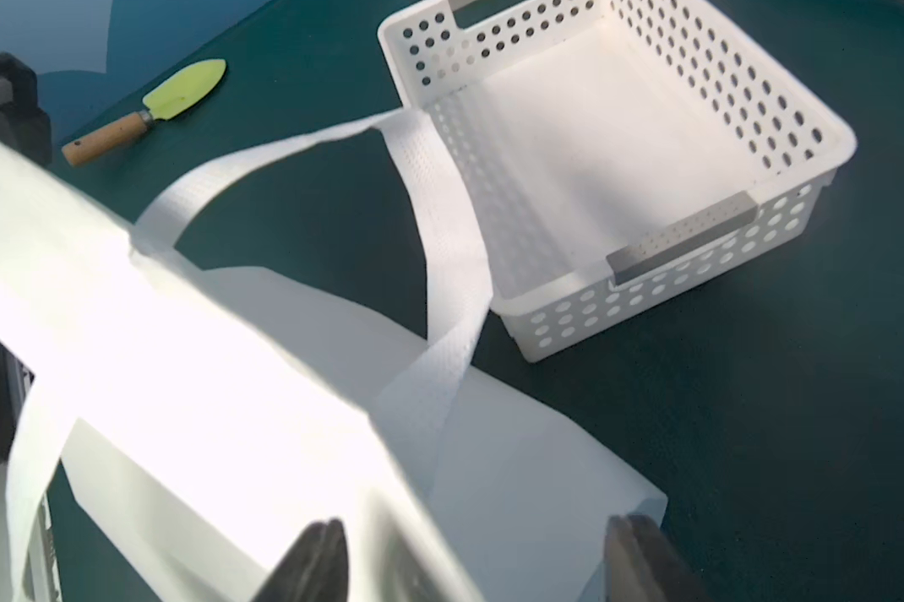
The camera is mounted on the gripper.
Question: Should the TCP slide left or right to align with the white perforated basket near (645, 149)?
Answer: right

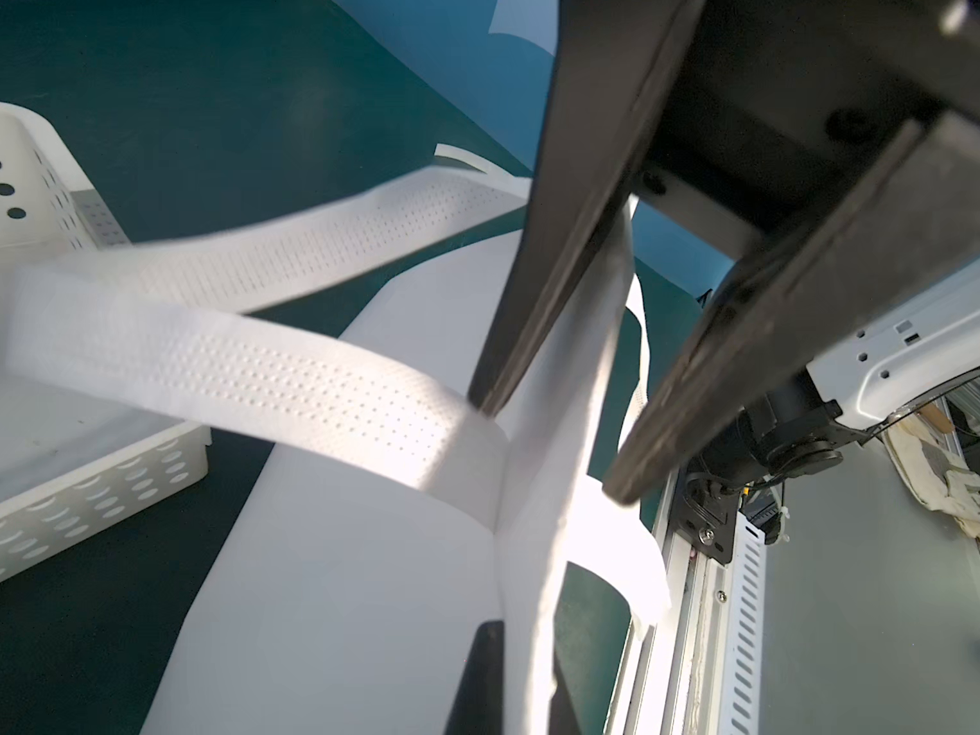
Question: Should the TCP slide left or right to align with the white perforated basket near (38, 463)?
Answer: left

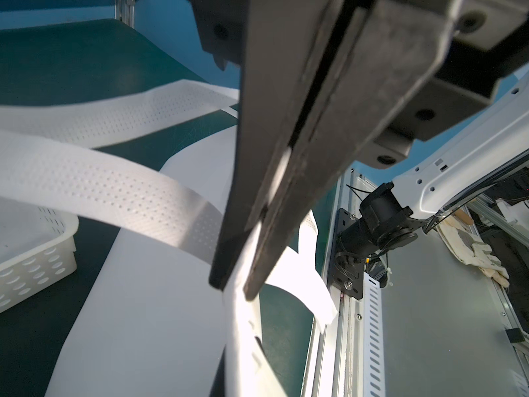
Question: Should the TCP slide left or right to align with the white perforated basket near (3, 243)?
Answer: left

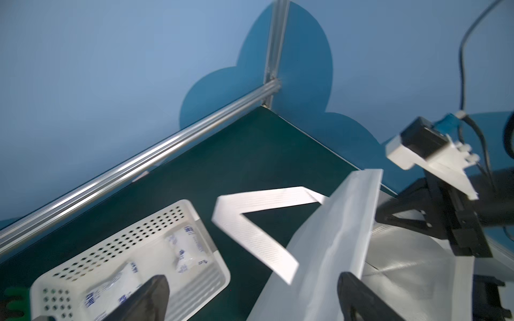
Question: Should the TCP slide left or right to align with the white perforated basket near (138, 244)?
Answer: left

